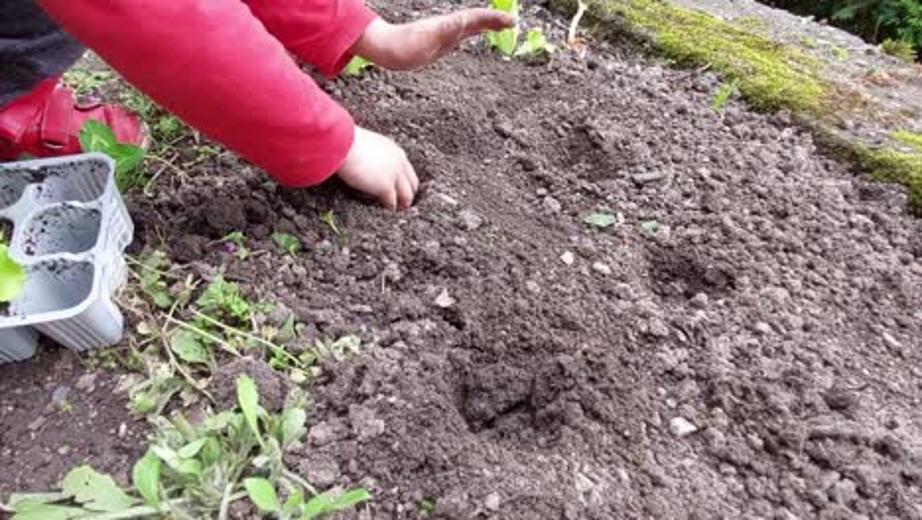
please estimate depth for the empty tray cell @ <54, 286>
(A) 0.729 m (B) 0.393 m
(A) 0.729 m
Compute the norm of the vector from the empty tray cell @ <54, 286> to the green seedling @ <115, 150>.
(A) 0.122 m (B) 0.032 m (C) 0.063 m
(A) 0.122 m
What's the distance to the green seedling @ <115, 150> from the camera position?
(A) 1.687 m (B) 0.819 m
(B) 0.819 m
